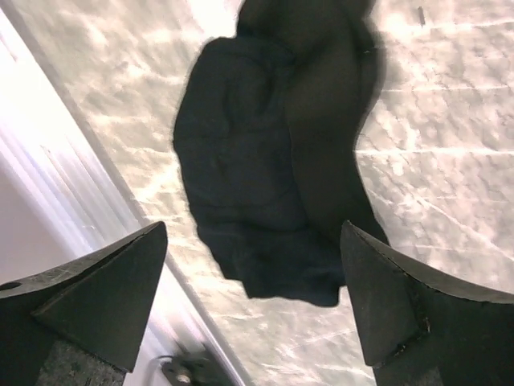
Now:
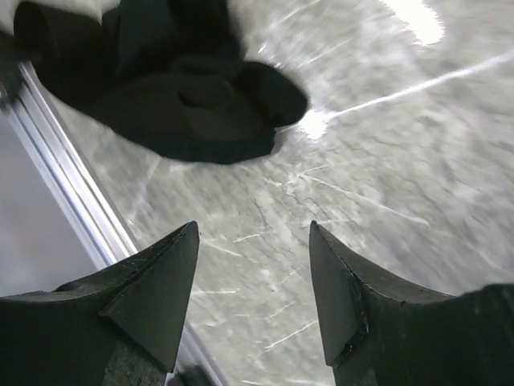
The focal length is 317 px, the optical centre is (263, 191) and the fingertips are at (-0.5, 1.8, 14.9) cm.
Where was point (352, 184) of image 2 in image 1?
[471, 220]
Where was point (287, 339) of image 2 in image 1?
[335, 336]
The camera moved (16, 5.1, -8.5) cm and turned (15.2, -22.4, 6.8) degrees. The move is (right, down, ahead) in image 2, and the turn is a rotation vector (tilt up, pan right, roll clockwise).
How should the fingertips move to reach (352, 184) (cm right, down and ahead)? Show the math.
Match in image 1: (471, 220)
Lens distortion: small
Without the rotation = (471, 220) rotated by (-15.2, 22.4, -6.8) degrees = (767, 298)
Parallax in x = 767 − 352 = 415 px
Pixels from centre = 767 − 263 = 504 px
Depth = (focal length × move right − pixels from centre × move ahead) ÷ parallax = (317 × 16 − 504 × (-8.5)) ÷ 415 = (5072 − (-4284)) ÷ 415 = 9356 ÷ 415 = 22.5 cm
Right of the camera = (x − centre x) × depth ÷ focal length = (352 − 263) × 22.5 ÷ 317 = 6.3 cm
Down from the camera = (y − centre y) × depth ÷ focal length = (184 − 191) × 22.5 ÷ 317 = -0.5 cm
Offset = (right, down, depth) − fingertips = (6.3, -0.5, 22.5) − (-0.5, 1.8, 14.9) = (6.8, -2.3, 7.6) cm
If I closed now, would that point be between the fingertips? no
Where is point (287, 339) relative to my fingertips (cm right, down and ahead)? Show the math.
Match in image 1: (335, 336)
Lens distortion: small
Without the rotation = (335, 336) rotated by (-15.2, 22.4, -6.8) degrees = (555, 485)
Parallax in x = 555 − 287 = 268 px
Pixels from centre = 555 − 263 = 292 px
Depth = (focal length × move right − pixels from centre × move ahead) ÷ parallax = (317 × 16 − 292 × (-8.5)) ÷ 268 = (5072 − (-2482)) ÷ 268 = 7554 ÷ 268 = 28.2 cm
Right of the camera = (x − centre x) × depth ÷ focal length = (287 − 263) × 28.2 ÷ 317 = 2.1 cm
Down from the camera = (y − centre y) × depth ÷ focal length = (339 − 191) × 28.2 ÷ 317 = 13.2 cm
Offset = (right, down, depth) − fingertips = (2.1, 13.2, 28.2) − (-0.5, 1.8, 14.9) = (2.6, 11.4, 13.3) cm
If I closed now, would that point be between the fingertips? no
